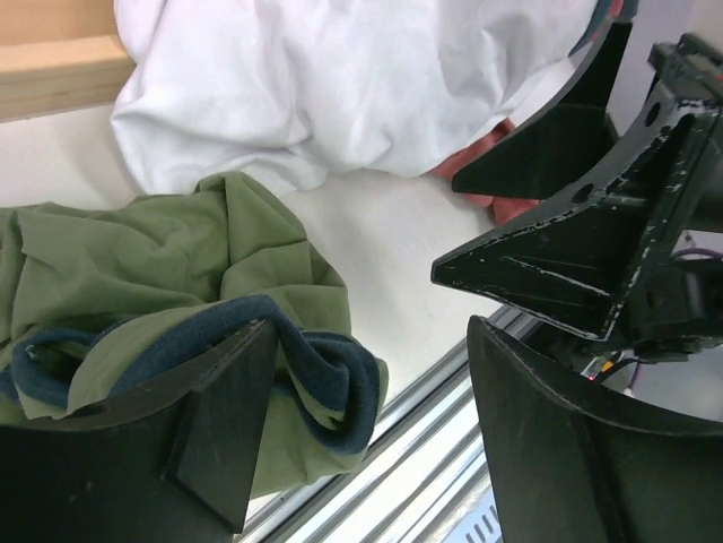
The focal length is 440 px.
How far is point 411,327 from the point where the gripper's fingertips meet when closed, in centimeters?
25.0

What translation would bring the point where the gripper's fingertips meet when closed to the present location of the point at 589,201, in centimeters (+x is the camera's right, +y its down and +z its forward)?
(7.9, -4.4, 0.9)

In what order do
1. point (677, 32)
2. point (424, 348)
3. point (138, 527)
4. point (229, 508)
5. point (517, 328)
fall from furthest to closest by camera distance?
point (677, 32), point (517, 328), point (424, 348), point (229, 508), point (138, 527)

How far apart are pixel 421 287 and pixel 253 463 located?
0.302 m

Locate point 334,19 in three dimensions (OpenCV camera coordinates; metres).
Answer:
(-0.022, -0.172, 0.299)

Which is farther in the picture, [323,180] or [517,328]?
[517,328]

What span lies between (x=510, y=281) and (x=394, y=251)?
0.211 meters

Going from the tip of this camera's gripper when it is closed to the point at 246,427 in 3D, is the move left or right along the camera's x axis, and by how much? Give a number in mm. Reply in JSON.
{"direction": "left", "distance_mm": 32}

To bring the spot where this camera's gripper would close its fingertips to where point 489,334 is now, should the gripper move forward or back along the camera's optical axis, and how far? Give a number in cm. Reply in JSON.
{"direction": "back", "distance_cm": 2.6}

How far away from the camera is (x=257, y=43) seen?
302mm

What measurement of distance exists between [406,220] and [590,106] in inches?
8.05

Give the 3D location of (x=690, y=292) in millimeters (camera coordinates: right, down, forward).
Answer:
(266, 17, 359)

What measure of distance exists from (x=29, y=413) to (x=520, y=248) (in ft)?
0.734

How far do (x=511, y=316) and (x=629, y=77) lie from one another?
27.7 cm

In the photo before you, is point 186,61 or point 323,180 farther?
point 323,180

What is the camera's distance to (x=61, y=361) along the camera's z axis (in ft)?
0.672

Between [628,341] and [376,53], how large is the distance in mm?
341

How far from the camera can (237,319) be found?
143 mm

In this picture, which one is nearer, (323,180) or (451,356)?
(323,180)

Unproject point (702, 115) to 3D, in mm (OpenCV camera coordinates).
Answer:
(97, -45, 126)

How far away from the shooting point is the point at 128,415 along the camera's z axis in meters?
0.069

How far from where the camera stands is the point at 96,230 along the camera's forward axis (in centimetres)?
21.8

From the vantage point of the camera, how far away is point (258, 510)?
11.94 inches

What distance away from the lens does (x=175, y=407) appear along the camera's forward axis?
77 mm

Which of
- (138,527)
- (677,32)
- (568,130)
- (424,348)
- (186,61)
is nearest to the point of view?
(138,527)

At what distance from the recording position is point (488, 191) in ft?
0.929

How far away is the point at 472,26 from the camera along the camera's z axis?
320mm
